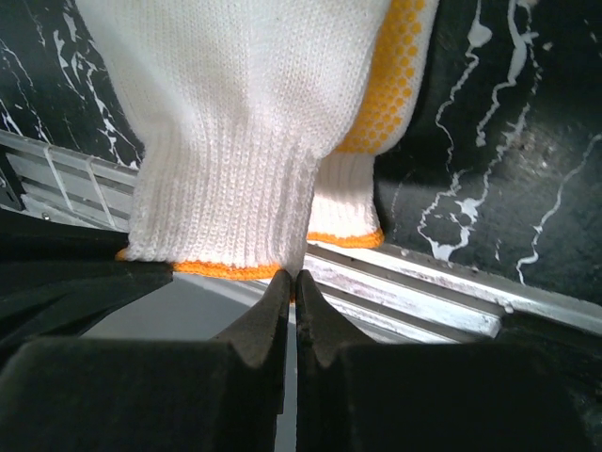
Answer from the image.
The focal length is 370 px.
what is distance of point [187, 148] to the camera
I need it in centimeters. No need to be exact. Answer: I'd say 14 cm.
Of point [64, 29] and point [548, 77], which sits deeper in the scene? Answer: Probably point [64, 29].
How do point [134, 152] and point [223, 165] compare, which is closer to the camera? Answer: That would be point [223, 165].
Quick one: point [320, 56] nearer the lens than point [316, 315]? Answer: No.
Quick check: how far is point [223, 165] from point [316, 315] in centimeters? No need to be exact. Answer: Best guess: 7 cm.
